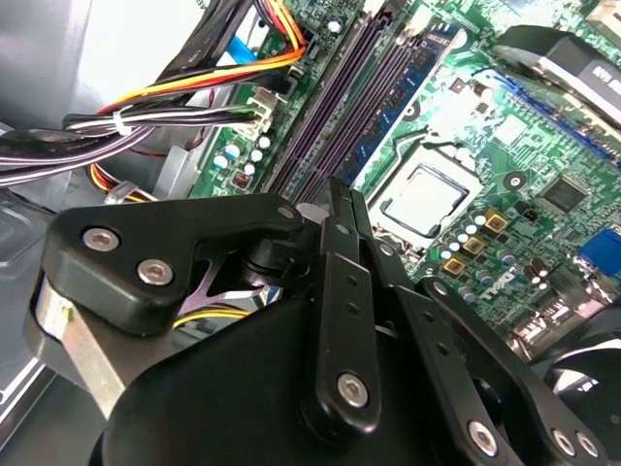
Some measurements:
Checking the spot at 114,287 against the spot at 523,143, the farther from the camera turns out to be the spot at 523,143.
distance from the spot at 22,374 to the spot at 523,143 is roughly 24.5 cm
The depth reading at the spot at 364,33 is 17.6 cm.
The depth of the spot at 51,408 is 21.2 cm.
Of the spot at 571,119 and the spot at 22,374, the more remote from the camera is the spot at 571,119.
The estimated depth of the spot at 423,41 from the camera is 16.9 cm.
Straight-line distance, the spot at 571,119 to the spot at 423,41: 7.1 cm.
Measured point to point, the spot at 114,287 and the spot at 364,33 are 16.0 cm apart.
